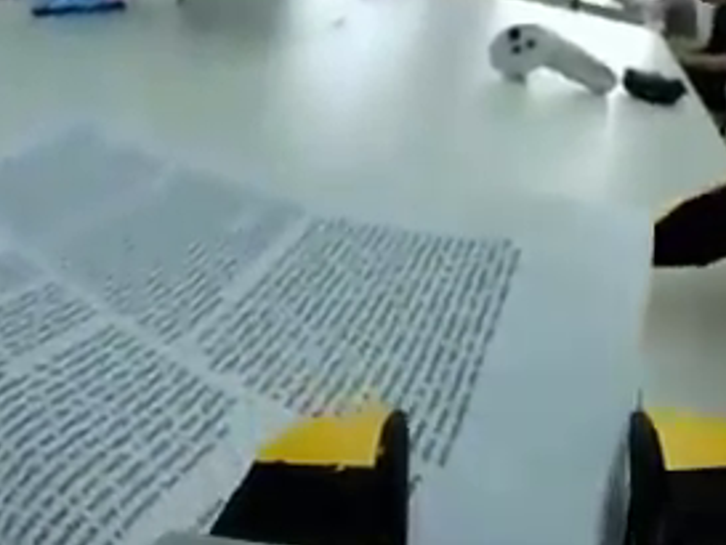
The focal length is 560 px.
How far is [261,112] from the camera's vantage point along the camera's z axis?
0.350 meters

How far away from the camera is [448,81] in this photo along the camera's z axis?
484 mm

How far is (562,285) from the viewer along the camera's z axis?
0.593ft

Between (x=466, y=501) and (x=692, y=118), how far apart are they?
534mm

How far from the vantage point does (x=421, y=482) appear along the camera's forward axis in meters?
0.117

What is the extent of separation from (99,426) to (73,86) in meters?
0.324

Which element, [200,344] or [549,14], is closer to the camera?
[200,344]

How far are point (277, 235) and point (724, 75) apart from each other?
2650 mm

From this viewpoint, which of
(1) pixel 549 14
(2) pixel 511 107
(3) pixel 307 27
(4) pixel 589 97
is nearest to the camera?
(2) pixel 511 107

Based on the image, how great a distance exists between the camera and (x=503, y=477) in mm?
117

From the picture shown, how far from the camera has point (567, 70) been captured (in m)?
0.501

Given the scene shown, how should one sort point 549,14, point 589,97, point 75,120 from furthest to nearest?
point 549,14 → point 589,97 → point 75,120

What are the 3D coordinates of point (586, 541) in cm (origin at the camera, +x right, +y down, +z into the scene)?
(4.3, 5.9, 10.3)

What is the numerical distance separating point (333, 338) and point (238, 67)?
13.81 inches

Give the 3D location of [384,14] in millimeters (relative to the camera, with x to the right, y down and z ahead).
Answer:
(20, -399, 818)

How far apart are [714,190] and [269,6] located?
0.562m

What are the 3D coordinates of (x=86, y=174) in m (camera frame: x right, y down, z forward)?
(-0.122, -0.036, 0.221)

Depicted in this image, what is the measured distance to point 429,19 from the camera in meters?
0.831

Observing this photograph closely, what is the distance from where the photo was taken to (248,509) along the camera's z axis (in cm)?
8.1

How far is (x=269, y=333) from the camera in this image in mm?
154

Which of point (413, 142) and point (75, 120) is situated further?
point (413, 142)

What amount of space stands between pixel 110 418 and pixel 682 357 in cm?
17.7

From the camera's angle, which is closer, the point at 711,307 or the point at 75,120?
the point at 711,307
